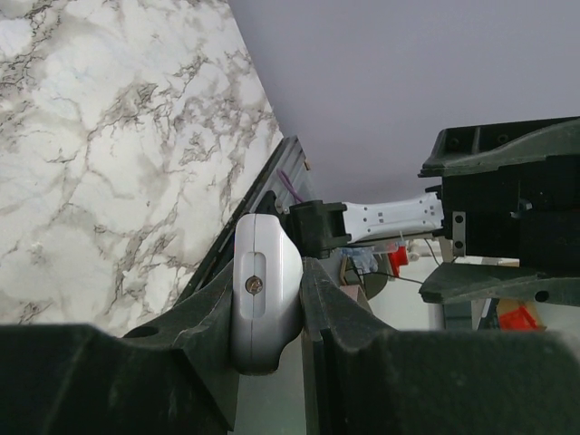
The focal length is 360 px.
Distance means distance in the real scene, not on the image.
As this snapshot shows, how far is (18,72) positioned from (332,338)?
35.6 centimetres

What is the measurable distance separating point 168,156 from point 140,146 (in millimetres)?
42

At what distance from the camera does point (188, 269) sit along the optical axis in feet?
1.45

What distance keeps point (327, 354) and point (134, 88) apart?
1.405ft

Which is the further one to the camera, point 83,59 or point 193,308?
point 83,59

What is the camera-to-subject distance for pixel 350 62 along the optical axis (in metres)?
0.67

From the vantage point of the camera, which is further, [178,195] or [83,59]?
[178,195]

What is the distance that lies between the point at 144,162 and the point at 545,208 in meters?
0.38

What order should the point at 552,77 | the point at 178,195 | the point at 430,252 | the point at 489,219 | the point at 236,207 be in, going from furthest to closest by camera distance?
the point at 430,252, the point at 552,77, the point at 236,207, the point at 178,195, the point at 489,219

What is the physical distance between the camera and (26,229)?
0.917 feet

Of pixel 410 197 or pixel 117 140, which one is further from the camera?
pixel 410 197

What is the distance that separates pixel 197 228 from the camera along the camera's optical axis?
1.530 feet

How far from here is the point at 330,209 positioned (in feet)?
1.72

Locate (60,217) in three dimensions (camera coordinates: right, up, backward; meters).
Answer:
(-0.201, 0.004, -0.305)

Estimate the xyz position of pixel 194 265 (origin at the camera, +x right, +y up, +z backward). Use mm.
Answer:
(-125, -55, -451)

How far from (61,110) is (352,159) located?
0.59 meters

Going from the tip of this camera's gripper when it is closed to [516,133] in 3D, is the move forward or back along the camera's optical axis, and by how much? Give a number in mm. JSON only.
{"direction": "forward", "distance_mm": 76}

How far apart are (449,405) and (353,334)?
4.2 centimetres

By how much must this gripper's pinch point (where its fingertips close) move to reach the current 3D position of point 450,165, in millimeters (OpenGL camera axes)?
(90, 49, -37)

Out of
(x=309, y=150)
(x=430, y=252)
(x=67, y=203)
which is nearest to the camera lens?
(x=67, y=203)

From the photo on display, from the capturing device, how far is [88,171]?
1.099 ft

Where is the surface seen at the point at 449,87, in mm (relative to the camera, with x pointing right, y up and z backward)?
(293, 251, -658)

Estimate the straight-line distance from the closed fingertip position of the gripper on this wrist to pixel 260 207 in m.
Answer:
0.47

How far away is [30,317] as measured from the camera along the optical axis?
0.27 metres

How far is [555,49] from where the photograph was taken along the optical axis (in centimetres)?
58.5

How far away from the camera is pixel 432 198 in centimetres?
59.7

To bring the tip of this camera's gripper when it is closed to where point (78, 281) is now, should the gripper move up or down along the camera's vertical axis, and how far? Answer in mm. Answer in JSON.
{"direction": "down", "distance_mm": 34}
